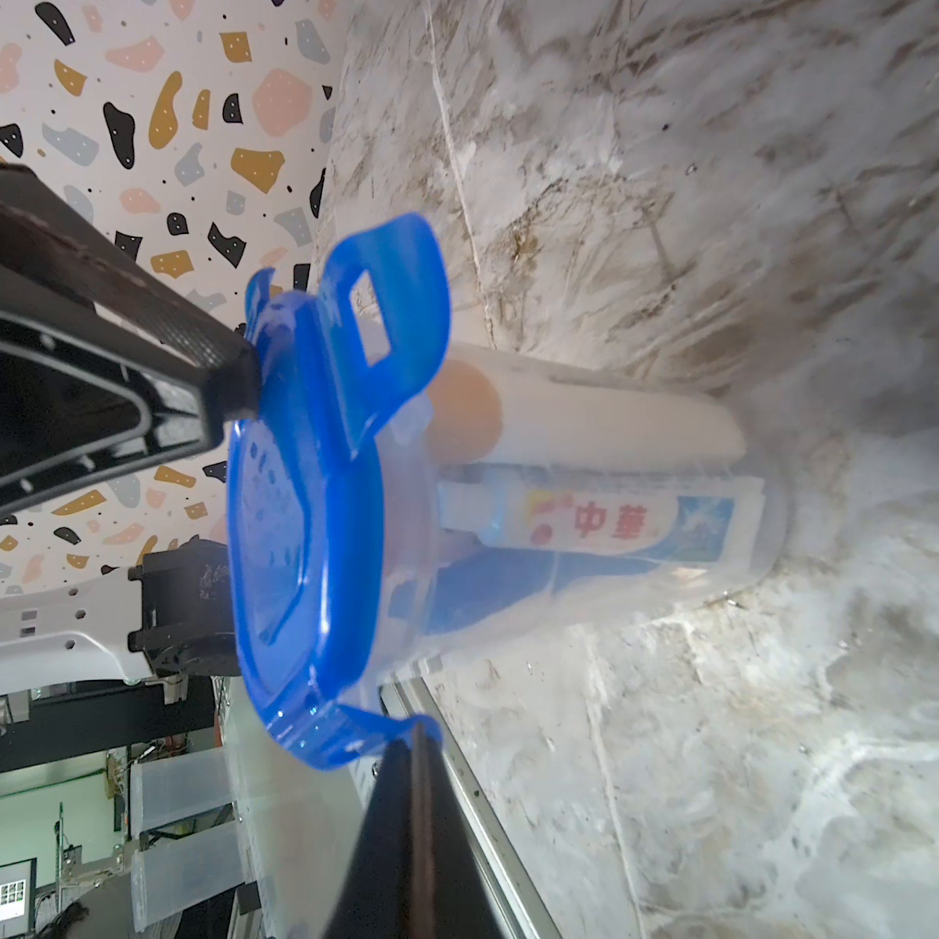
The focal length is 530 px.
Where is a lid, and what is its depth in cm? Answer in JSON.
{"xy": [305, 464], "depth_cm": 9.0}
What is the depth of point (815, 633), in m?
0.150
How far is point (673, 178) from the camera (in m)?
0.192
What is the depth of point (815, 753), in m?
0.149
